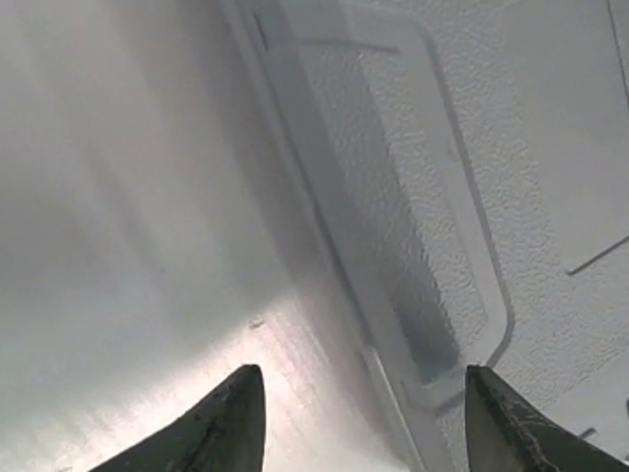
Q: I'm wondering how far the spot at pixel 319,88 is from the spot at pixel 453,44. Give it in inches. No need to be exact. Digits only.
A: 1
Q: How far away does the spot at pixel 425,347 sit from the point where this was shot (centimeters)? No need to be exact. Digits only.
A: 15
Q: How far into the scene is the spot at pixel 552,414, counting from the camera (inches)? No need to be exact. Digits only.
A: 6
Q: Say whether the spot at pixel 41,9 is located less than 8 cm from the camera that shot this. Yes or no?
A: no
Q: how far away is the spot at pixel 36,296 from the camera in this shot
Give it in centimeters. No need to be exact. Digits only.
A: 16
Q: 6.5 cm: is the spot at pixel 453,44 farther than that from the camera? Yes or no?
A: yes
